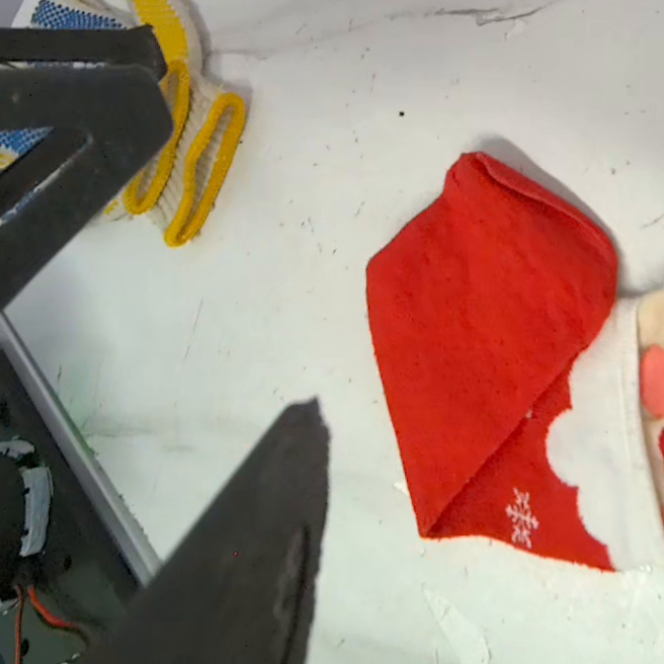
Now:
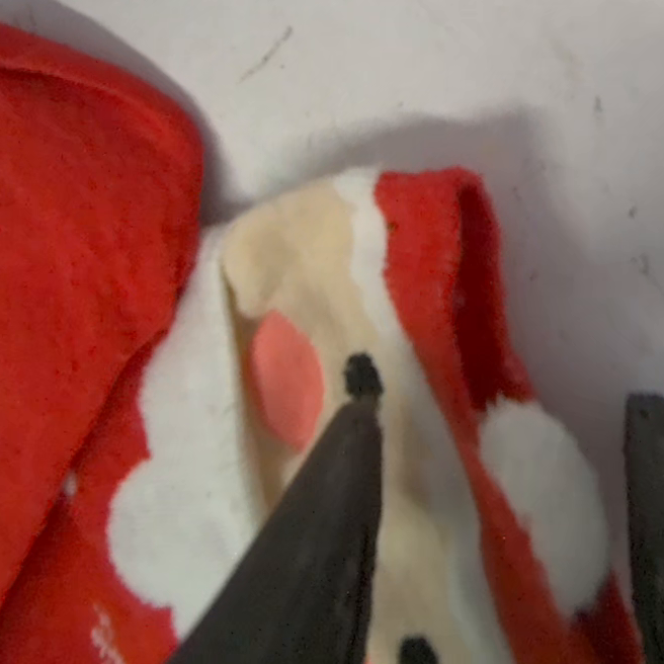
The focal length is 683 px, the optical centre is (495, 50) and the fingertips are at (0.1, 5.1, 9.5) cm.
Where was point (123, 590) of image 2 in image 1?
[550, 473]
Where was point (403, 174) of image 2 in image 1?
out of view
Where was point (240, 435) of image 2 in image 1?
[632, 404]
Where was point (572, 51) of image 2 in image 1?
out of view
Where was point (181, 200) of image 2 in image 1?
[610, 280]
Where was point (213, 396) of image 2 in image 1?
[616, 381]
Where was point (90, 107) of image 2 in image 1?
[565, 224]
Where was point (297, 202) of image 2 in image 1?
out of view
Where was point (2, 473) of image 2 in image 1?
[502, 396]
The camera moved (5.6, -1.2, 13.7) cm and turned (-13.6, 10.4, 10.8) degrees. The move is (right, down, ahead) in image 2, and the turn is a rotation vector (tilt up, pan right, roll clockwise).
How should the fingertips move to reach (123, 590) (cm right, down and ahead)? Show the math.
Match in image 1: (550, 473)
Lens distortion: small
Without the rotation = (550, 473) rotated by (13.6, -10.4, -10.8) degrees = (482, 268)
Disparity in x = 482 - 123 = 359 px
Pixels from centre = 482 - 495 = -13 px
Depth = (focal length * move right - pixels from centre * move ahead) / disparity = (683 * 5.6 - (-13) * 13.7) / 359 = (3824.8 - (-178.1)) / 359 = 4002.9 / 359 = 11.2 cm
Right of the camera ≈ -6.2 cm
Down from the camera ≈ 8.3 cm
From the fingertips = (right, down, depth) - fingertips = (-6.2, 8.3, 11.2) - (0.1, 5.1, 9.5) = (-6.3, 3.2, 1.7) cm
Between the fingers? no
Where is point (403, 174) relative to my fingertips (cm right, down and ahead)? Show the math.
Match in image 1: out of view, so can't triangulate
Depth ≈ 10.1 cm
Right of the camera = (x - centre x) * depth / focal length = (403 - 495) * 10.1 / 683 = -1.4 cm
Down from the camera = (y - centre y) * depth / focal length = (174 - 50) * 10.1 / 683 = 1.8 cm
From the fingertips = (right, down, depth) - fingertips = (-1.4, 1.8, 10.1) - (0.1, 5.1, 9.5) = (-1.5, -3.3, 0.6) cm
Between the fingers? no
